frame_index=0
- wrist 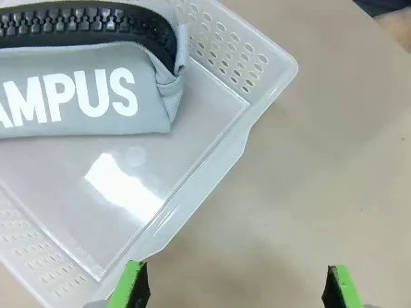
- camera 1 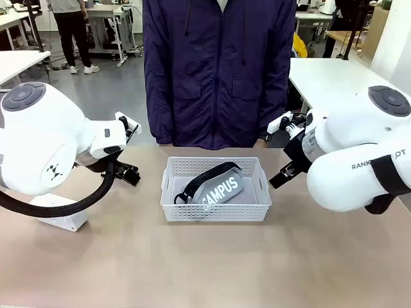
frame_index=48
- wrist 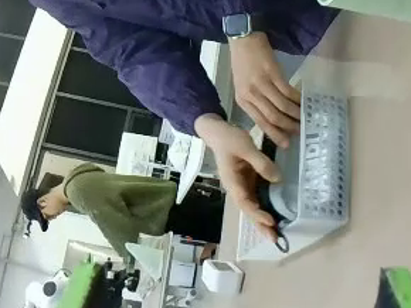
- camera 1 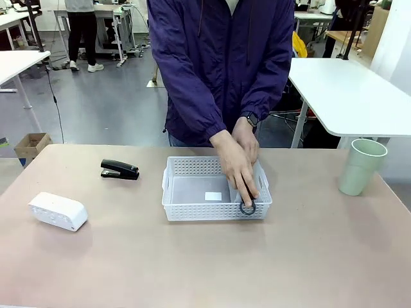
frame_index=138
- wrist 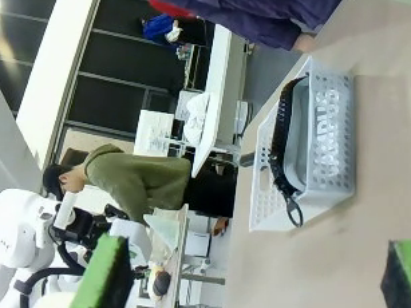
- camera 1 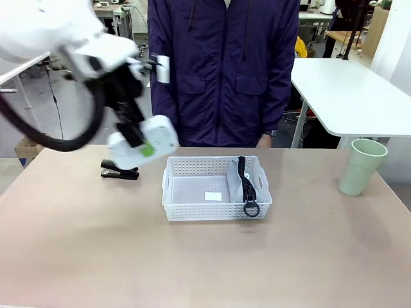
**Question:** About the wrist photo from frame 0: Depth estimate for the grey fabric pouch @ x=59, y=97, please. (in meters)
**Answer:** The grey fabric pouch @ x=59, y=97 sits about 0.227 metres away.

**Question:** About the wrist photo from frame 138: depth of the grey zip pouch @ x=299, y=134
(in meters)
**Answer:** 0.666 metres, roughly.

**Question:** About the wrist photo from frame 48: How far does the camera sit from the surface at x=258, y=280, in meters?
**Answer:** I'd say 0.930 metres.

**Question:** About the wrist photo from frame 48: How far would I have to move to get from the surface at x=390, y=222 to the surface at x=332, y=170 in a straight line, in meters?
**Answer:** Close to 0.131 metres.

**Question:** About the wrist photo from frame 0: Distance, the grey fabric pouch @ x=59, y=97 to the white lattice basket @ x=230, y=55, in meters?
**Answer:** Roughly 0.128 metres.

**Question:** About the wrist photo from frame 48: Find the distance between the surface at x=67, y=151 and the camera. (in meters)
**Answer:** 5.414 metres from the camera.

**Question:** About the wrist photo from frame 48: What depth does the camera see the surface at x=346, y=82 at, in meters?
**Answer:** About 0.692 metres.

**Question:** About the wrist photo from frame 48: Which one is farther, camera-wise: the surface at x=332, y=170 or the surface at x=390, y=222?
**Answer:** The surface at x=332, y=170 is further.

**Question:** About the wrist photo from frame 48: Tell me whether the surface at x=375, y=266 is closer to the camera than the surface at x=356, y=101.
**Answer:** yep

